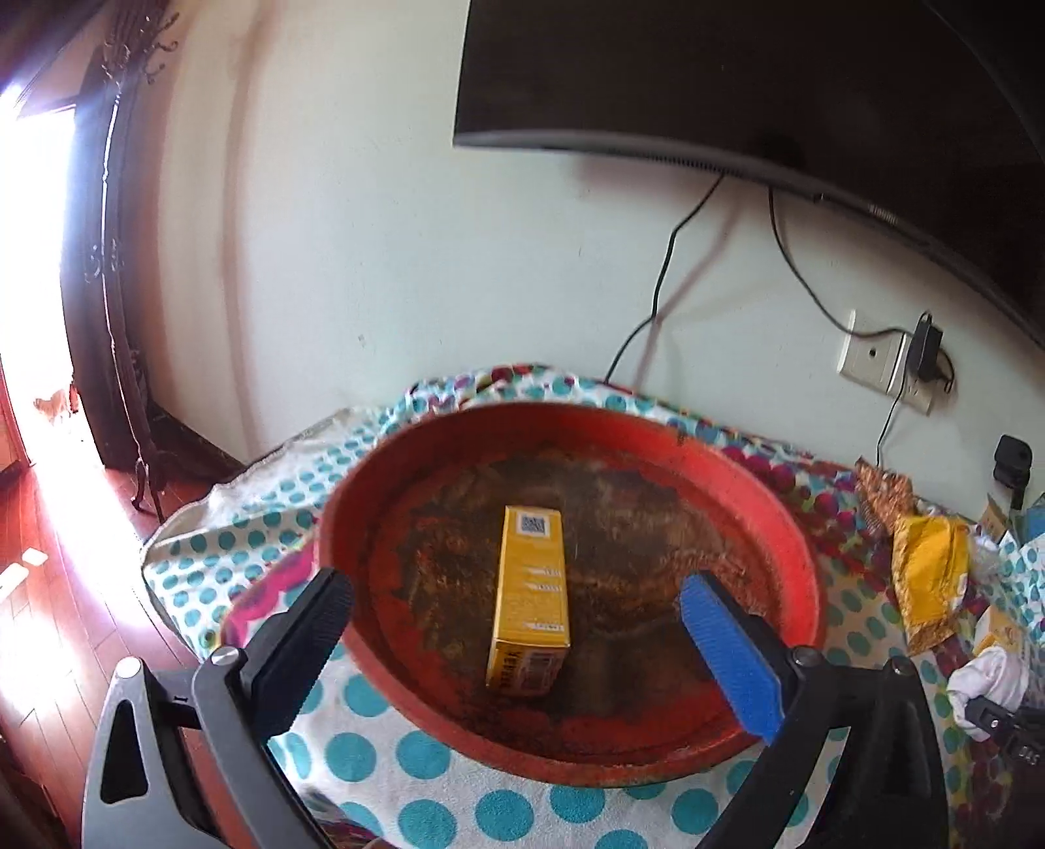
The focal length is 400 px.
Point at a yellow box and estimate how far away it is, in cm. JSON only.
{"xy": [531, 620], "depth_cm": 15.6}
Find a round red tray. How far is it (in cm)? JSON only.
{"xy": [651, 505], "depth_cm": 31.9}
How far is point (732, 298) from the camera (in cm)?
41.6
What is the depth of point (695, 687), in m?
0.18
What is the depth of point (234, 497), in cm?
47.1
